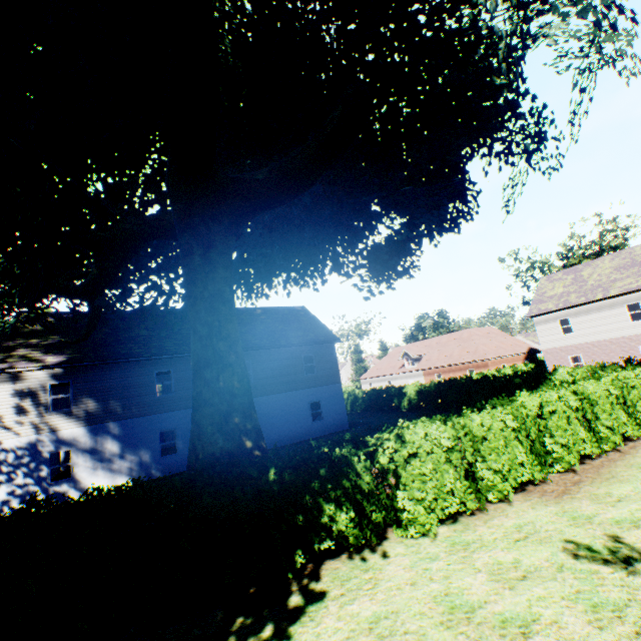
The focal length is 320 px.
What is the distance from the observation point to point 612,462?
382 inches

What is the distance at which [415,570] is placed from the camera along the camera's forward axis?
6.07m

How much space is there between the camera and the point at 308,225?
457 inches

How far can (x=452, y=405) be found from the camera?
26.4m

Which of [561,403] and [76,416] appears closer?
[561,403]

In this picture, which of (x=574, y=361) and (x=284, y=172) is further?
(x=574, y=361)

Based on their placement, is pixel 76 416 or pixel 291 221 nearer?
pixel 291 221

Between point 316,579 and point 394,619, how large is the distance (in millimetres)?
1857

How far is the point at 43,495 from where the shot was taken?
1584 centimetres

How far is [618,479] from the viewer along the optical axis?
8484 millimetres

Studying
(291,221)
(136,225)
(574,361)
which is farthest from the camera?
(574,361)

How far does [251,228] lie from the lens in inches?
674

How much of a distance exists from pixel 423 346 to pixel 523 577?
1810 inches

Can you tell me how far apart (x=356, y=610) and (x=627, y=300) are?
32.8m

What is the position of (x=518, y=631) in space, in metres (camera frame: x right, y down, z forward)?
(2.70, 4.25, 4.38)

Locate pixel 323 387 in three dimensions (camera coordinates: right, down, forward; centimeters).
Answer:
(19, 513, 2467)

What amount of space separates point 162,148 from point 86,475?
54.5 ft

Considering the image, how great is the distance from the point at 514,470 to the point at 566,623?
14.5ft

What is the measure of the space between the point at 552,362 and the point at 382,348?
114ft

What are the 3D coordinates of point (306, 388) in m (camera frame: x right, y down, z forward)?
(-1.01, 5.07, 24.02)

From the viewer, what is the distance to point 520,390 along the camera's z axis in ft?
69.0

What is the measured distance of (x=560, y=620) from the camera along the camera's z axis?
14.6 ft

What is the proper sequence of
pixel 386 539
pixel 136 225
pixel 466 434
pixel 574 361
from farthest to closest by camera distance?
1. pixel 574 361
2. pixel 136 225
3. pixel 466 434
4. pixel 386 539
